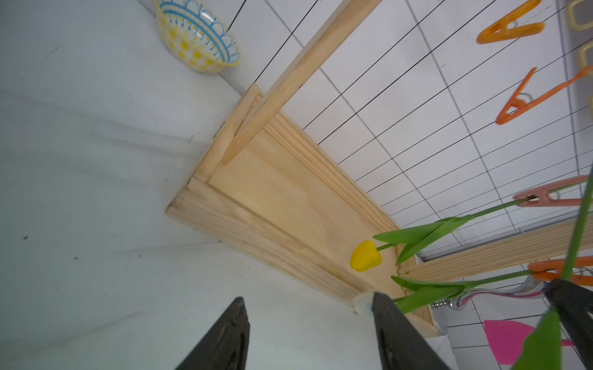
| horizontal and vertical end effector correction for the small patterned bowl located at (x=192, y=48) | 14.8 centimeters left, 11.6 centimeters up. |
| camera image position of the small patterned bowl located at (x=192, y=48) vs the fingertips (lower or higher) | Higher. |
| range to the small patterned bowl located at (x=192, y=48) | 27.4 centimeters. |
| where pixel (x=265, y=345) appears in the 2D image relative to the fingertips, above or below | Below. |
